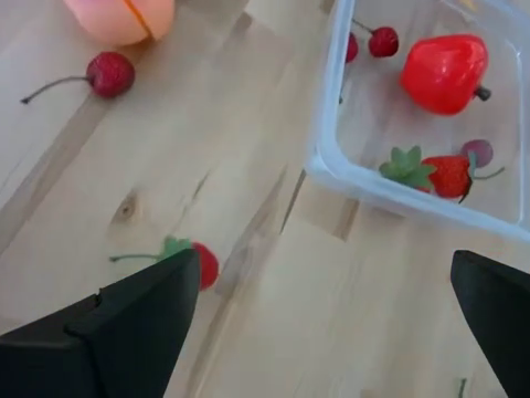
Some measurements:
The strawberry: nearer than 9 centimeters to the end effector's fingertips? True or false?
False.

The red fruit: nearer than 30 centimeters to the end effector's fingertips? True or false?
True.

